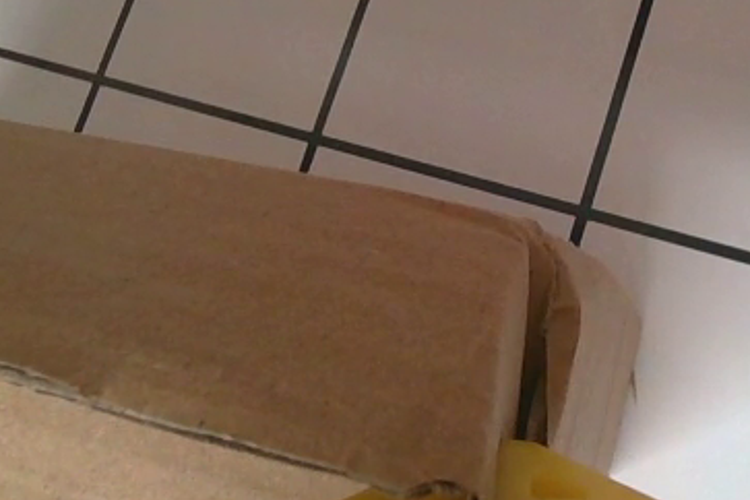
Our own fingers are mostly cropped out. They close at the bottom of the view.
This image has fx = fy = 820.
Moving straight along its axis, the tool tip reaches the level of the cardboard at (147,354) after 0.010 m.
